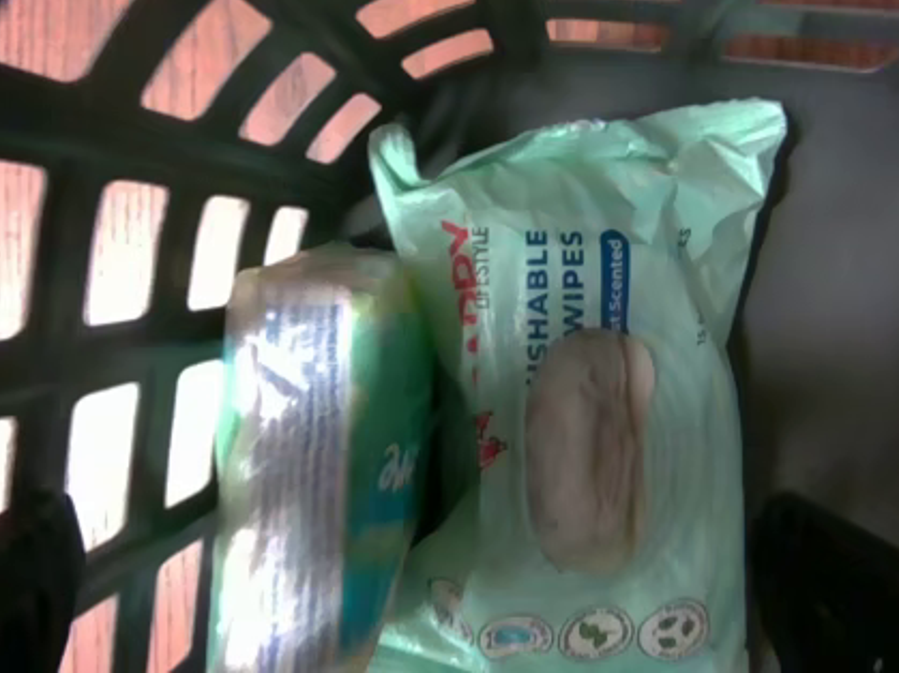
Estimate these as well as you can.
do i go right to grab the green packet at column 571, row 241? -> Yes.
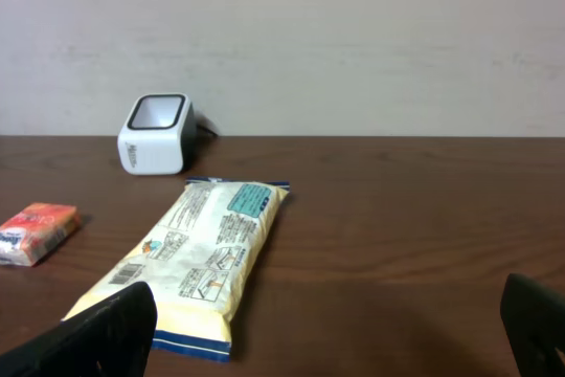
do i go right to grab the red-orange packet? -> No.
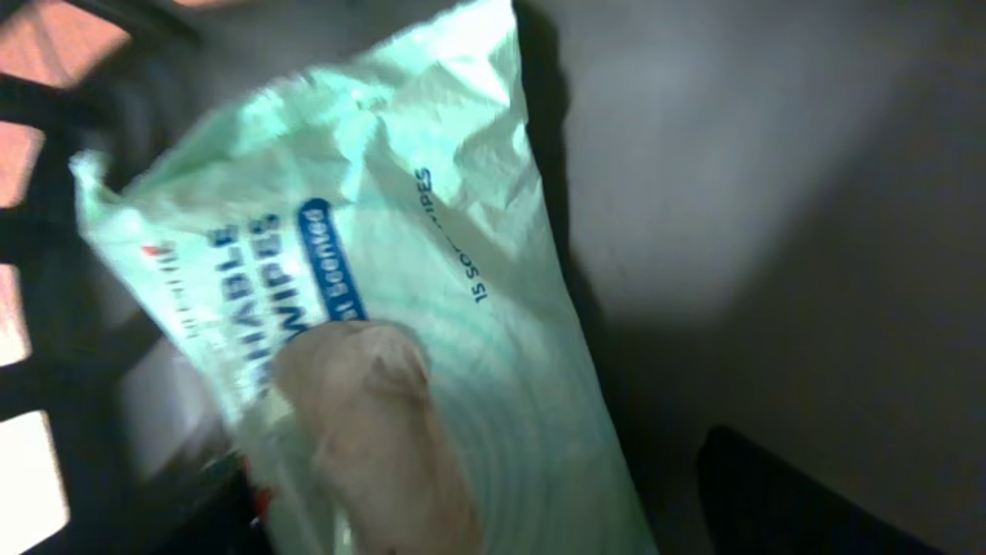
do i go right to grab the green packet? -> No.
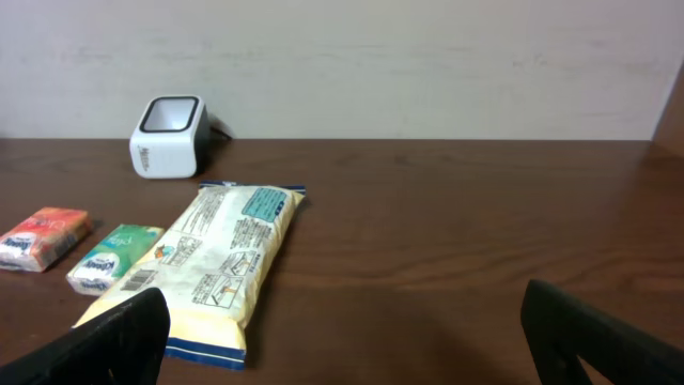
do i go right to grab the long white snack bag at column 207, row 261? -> No.
